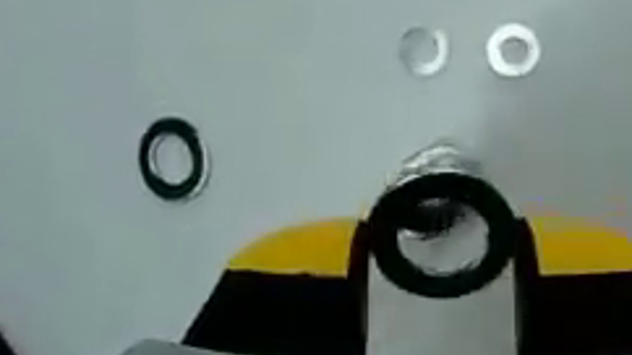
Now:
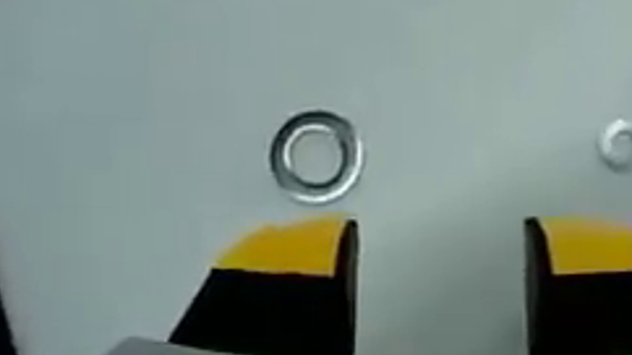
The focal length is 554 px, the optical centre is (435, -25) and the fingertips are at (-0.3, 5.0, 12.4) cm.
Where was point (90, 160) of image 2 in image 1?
[36, 231]
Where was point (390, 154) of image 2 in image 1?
[227, 137]
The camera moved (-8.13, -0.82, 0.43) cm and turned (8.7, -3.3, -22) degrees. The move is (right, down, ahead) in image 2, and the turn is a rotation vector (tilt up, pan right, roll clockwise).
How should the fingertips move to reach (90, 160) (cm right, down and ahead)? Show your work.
Match in image 1: (36, 231)
Lens distortion: too large to triangulate
Depth ≈ 19.8 cm
Right of the camera ≈ -15.1 cm
Down from the camera ≈ 8.1 cm
From the fingertips = (right, down, depth) − fingertips = (-15.1, 8.1, 19.8) − (-0.3, 5.0, 12.4) = (-14.8, 3.1, 7.4) cm
Between the fingers? no
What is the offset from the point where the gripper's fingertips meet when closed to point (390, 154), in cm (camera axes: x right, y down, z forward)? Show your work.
Match in image 1: (227, 137)
Lens distortion: too large to triangulate
Depth ≈ 20.1 cm
Right of the camera ≈ -1.7 cm
Down from the camera ≈ 6.7 cm
From the fingertips = (right, down, depth) − fingertips = (-1.7, 6.7, 20.1) − (-0.3, 5.0, 12.4) = (-1.4, 1.7, 7.7) cm
Between the fingers? no
